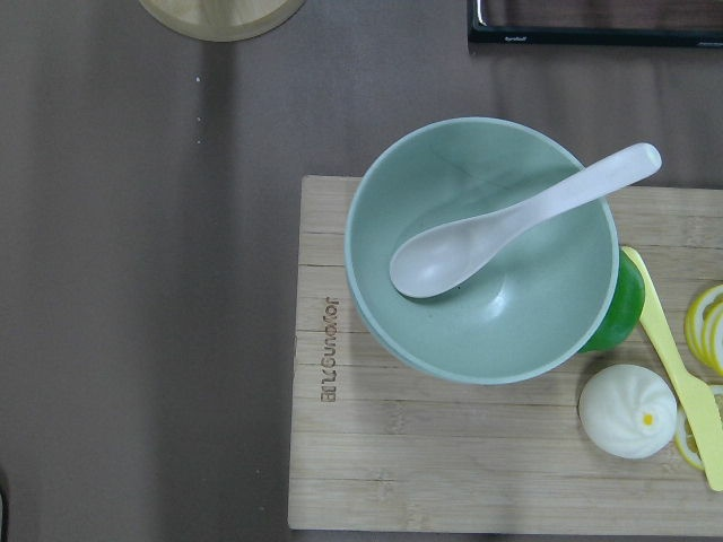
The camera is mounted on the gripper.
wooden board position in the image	(x=338, y=452)
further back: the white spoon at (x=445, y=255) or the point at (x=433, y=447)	the point at (x=433, y=447)
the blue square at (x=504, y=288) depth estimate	not in this picture
